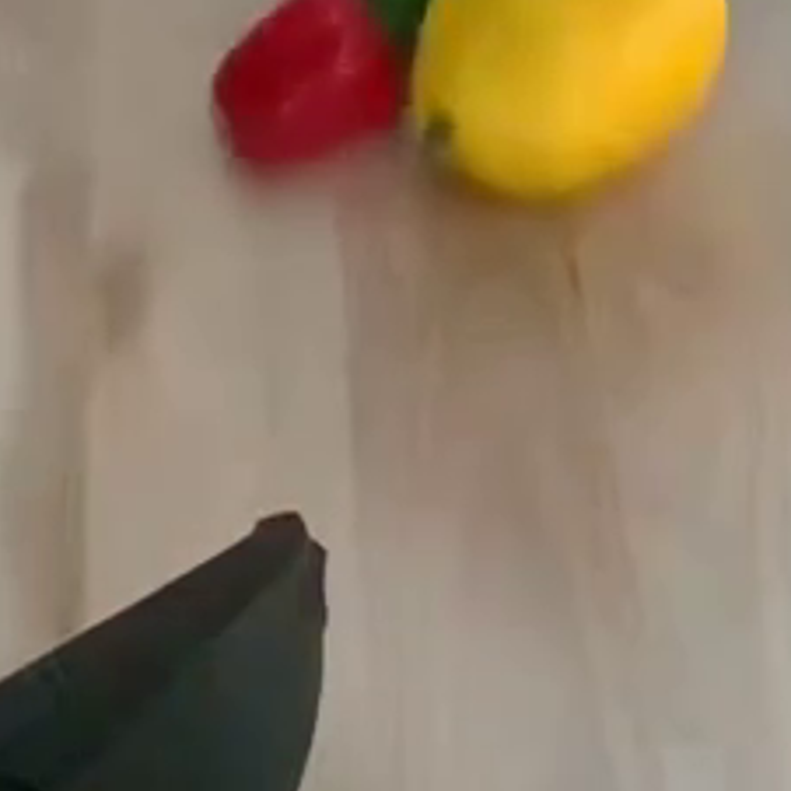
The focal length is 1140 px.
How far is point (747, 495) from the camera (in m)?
0.214
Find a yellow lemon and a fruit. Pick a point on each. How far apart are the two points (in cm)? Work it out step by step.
Yellow lemon: at (575, 22), depth ≈ 19.8 cm
Fruit: at (313, 85), depth ≈ 20.7 cm
Difference in the image plane ≈ 4.8 cm
Depth difference = 20.7 − 19.8 = 0.9 cm
Distance = √(difference in the image plane² + depth difference²) = √(4.8² + 0.9²) = 4.9 cm
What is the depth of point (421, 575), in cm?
19.5
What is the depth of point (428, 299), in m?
0.215
